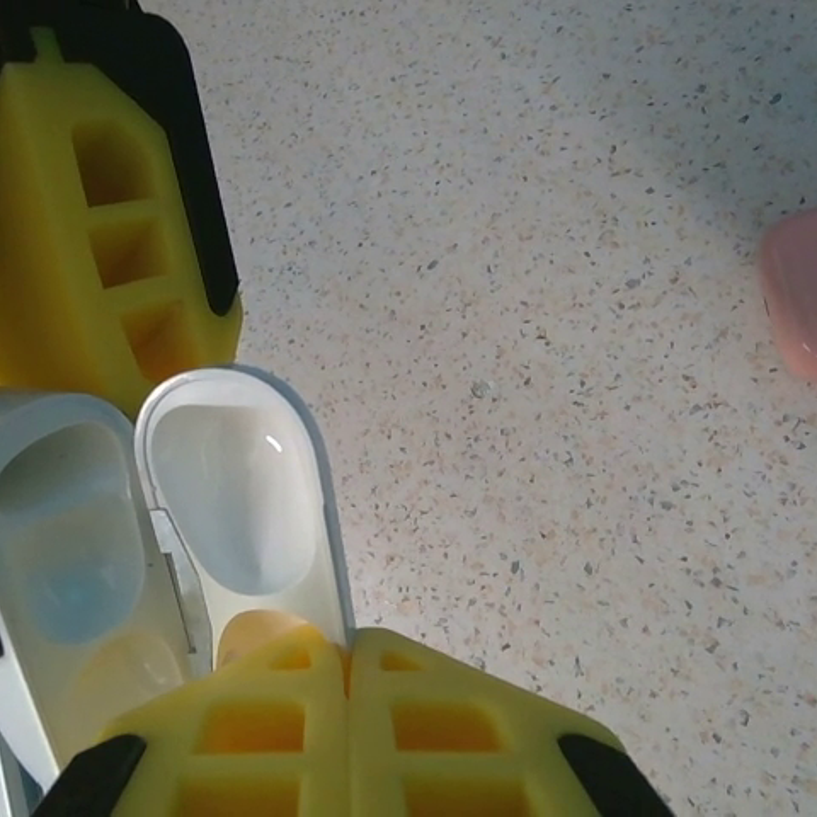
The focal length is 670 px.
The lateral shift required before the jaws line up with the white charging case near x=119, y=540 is 2.9 centimeters to the left.
